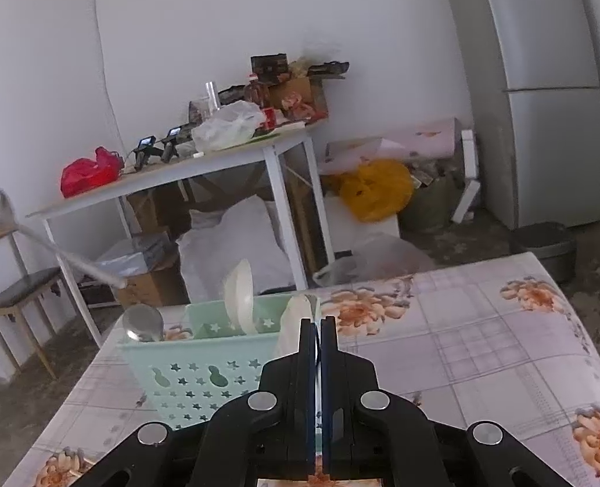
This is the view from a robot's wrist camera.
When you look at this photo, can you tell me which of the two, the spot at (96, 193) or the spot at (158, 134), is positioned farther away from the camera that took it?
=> spot at (158, 134)
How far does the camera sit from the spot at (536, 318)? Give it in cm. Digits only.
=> 38.3
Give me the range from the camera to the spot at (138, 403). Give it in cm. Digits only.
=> 40.8
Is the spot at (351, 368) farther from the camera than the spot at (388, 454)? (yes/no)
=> Yes
